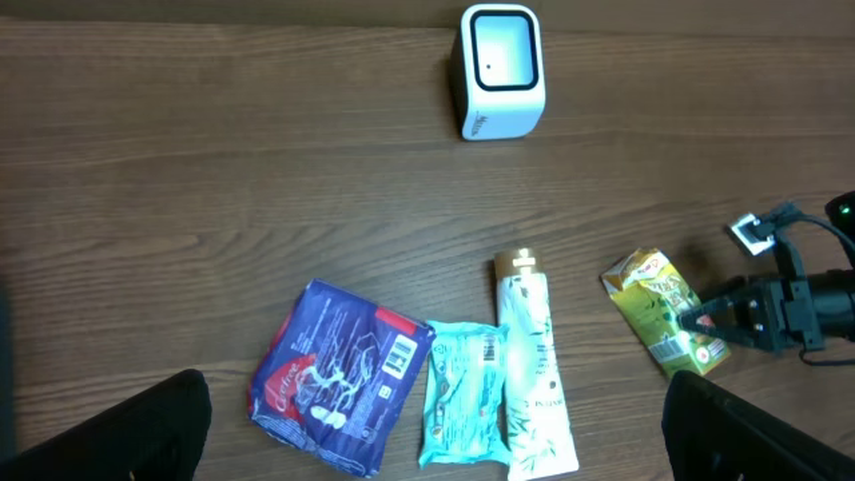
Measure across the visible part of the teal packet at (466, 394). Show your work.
Real size ≈ 6.9 cm
Edge pixels: (426, 394), (501, 394)
Size in the image = 501 − 426 = 75 px
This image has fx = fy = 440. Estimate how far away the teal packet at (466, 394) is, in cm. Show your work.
Depth = focal length × real size ÷ size in the image = 440 × 6.9 ÷ 75 = 40.5 cm
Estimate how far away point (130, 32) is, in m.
0.470
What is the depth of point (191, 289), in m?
0.403
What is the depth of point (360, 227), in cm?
45.0
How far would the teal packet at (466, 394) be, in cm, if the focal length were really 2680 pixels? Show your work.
Depth = focal length × real size ÷ size in the image = 2680 × 6.9 ÷ 75 = 246.6 cm
